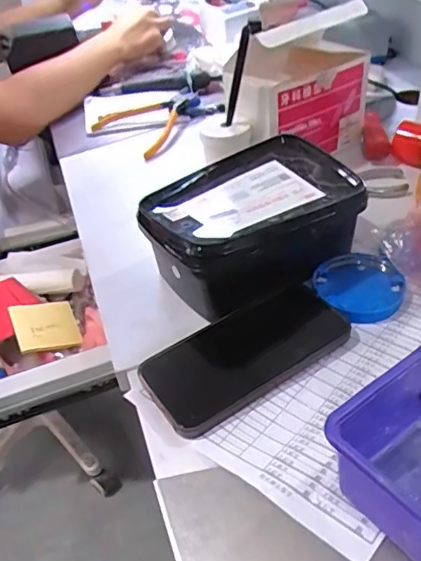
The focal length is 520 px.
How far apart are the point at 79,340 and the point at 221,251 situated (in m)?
0.358

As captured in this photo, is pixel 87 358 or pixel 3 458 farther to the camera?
pixel 3 458

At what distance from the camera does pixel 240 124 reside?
0.576 metres

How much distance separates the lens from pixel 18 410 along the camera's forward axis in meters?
0.602

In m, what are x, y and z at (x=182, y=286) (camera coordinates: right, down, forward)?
(-0.023, 0.006, 0.461)

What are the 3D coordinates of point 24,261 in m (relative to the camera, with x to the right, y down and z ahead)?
(-0.268, -0.026, 0.785)

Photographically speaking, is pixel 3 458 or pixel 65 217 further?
pixel 3 458

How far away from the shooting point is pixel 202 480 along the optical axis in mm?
336

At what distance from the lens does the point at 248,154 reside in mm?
516

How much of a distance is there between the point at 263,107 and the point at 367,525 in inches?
16.93

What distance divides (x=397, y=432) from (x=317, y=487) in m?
0.065

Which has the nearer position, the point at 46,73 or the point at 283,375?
the point at 283,375

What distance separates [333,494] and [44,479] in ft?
3.836

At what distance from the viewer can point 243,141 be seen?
0.578 m

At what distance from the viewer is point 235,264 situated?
1.365 ft

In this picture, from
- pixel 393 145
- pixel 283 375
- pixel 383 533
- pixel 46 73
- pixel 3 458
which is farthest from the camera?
pixel 3 458

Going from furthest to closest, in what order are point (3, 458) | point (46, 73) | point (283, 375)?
point (3, 458) → point (46, 73) → point (283, 375)

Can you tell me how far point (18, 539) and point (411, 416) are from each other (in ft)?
3.873

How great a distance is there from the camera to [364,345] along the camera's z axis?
0.412m

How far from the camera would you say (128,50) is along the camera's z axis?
0.916 meters

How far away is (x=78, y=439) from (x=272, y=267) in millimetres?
988

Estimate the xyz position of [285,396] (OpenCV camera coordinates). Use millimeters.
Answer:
(56, 87, 382)

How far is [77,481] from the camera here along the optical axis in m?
1.285
